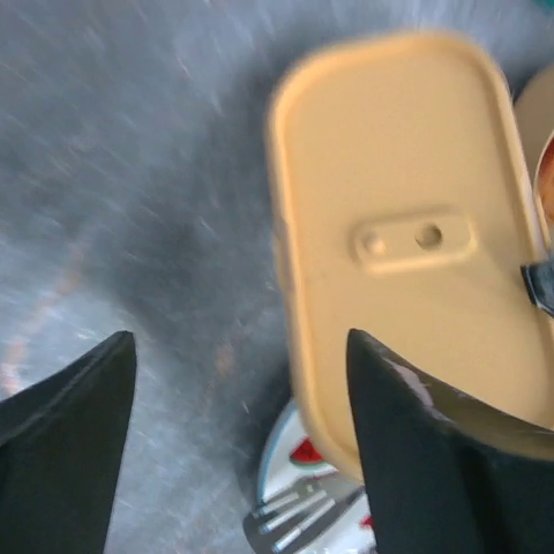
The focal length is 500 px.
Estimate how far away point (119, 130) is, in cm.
23.5
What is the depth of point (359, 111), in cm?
20.3
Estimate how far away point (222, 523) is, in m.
0.33
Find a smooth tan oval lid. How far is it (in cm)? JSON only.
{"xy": [409, 237], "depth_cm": 19.0}
